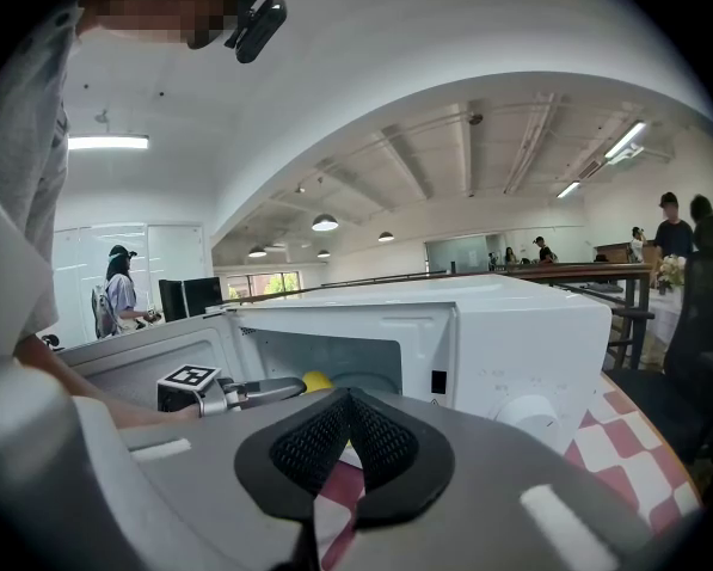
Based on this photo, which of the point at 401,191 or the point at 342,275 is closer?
the point at 401,191

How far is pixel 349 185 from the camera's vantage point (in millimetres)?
3695

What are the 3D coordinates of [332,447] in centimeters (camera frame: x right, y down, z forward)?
(-1.3, 8.9, 7.8)

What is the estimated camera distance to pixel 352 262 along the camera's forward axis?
560.3 cm

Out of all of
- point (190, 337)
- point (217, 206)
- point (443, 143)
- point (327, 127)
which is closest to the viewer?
point (190, 337)

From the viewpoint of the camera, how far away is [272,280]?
15.962 feet

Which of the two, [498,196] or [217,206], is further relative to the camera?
[498,196]

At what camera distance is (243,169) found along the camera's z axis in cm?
187.7

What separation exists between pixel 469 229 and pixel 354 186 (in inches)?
129.78

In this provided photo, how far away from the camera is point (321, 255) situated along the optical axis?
5.085 meters

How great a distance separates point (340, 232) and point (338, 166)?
94.84 inches

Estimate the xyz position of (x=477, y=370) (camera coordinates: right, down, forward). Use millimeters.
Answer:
(70, 48, 87)

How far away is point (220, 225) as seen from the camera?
2324 millimetres

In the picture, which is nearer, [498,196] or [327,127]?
[327,127]

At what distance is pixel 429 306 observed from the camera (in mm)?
128

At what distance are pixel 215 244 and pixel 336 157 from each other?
2728 millimetres

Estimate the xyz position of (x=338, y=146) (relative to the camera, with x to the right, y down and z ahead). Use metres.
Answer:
(-0.139, -1.142, 1.279)

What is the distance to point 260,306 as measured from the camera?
232mm

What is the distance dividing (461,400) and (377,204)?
16.742ft

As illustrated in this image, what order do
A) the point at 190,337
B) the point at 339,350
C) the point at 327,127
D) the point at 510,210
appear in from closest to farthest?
1. the point at 190,337
2. the point at 339,350
3. the point at 327,127
4. the point at 510,210

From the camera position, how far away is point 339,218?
16.159 ft

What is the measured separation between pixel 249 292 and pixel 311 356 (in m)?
5.122

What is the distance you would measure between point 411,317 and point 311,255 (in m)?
5.358
